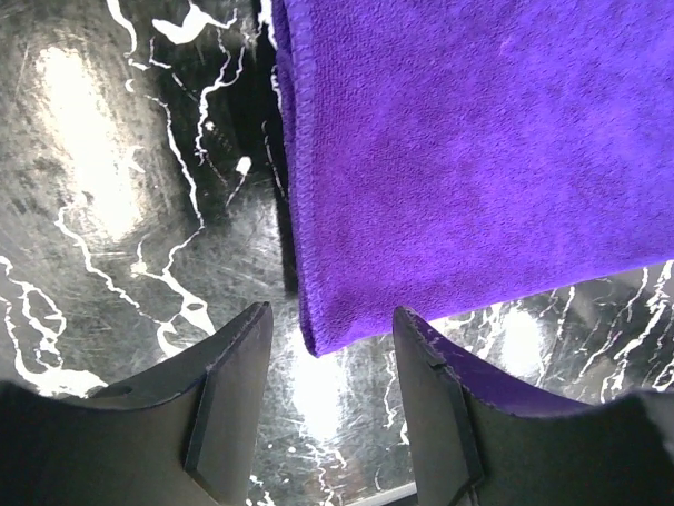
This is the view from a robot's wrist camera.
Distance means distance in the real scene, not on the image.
the spot at pixel (478, 293) / the spot at pixel (615, 467) distance: 18.3 cm
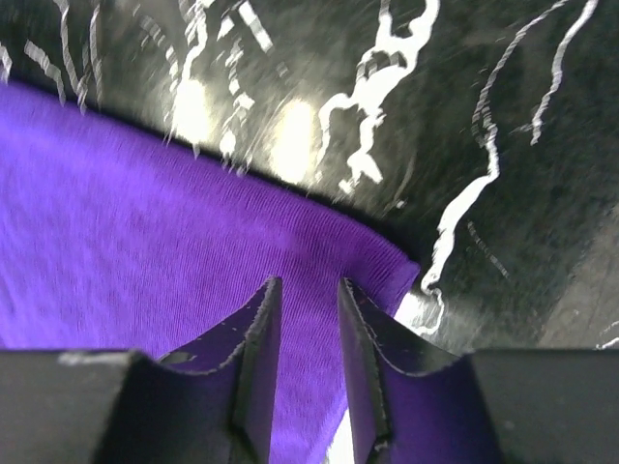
the spot at pixel (34, 105) / the spot at pixel (398, 141) distance: 17.5 cm
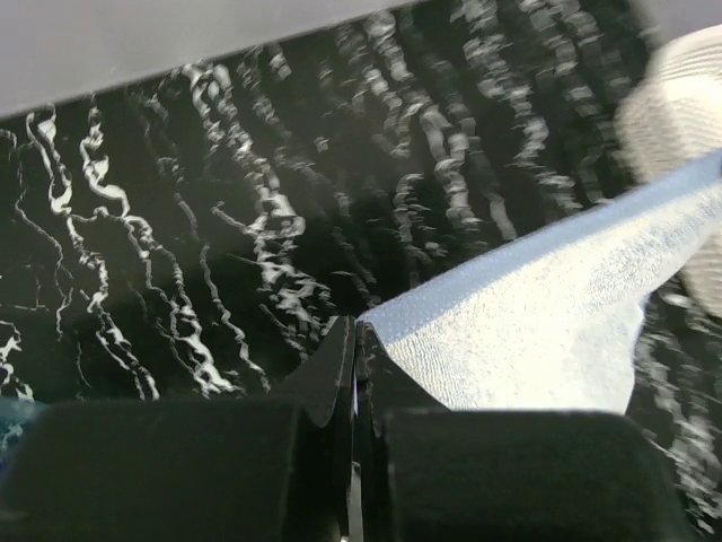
the spot at pixel (178, 263) / the spot at pixel (346, 66) distance: 29.0 cm
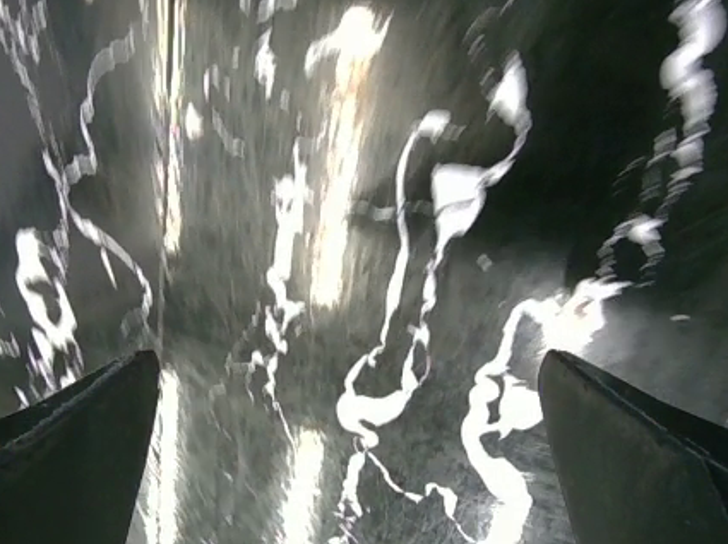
the spot at pixel (507, 117) / the spot at pixel (190, 223) distance: 10.1 cm
